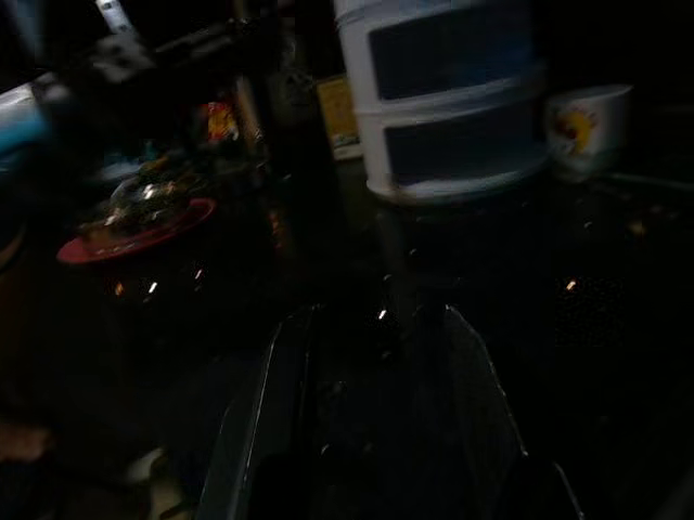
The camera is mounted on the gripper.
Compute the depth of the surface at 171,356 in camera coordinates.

32.6 centimetres.

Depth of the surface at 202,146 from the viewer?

96.3 centimetres.

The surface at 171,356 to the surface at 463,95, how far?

37.3 centimetres.

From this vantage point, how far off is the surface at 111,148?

25.5 centimetres.

